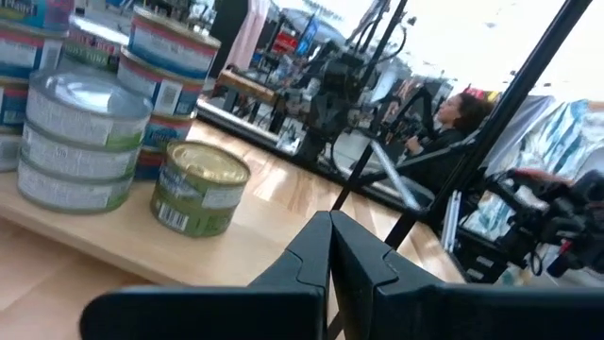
From the surface at 369,114 to the surface at 537,322 it is 582 millimetres.
Of the surface at 267,140 and the surface at 537,322, the shallower in depth is the surface at 537,322.
The distance between the lens and the surface at 80,301 is 231 millimetres.
